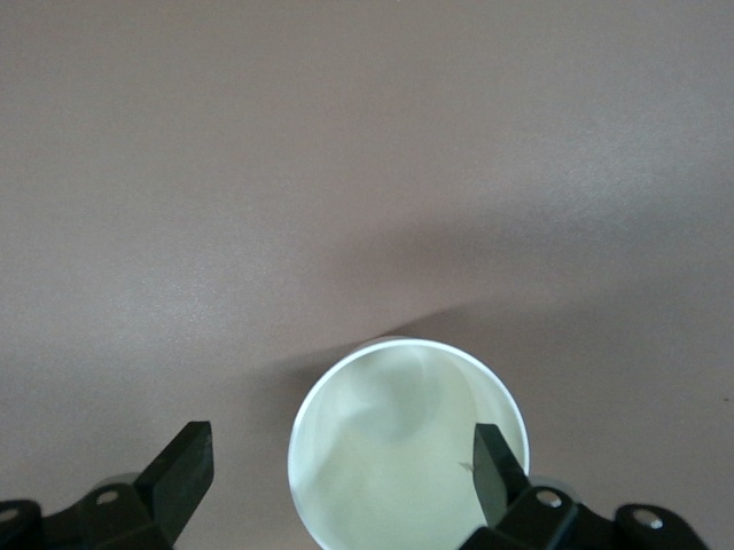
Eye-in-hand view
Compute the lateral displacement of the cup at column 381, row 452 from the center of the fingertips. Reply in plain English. The arm's lateral step to align the jaws with the cup at column 381, row 452 is 0.6 inches right.
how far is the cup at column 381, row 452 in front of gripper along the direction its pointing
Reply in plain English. Along the tool axis, the cup at column 381, row 452 sits beyond the tool tip by 1.7 inches.
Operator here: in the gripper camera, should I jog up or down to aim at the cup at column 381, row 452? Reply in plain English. In the wrist camera frame, the gripper points at the cup at column 381, row 452 by going down.
